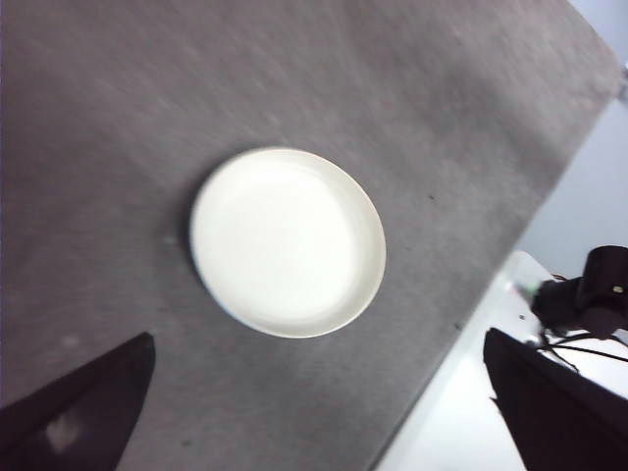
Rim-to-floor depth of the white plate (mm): 17 millimeters
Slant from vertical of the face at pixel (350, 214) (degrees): 67 degrees
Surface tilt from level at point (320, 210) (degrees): 3 degrees
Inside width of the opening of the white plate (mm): 194 millimeters
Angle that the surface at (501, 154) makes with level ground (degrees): 0 degrees
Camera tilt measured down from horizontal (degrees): 66 degrees
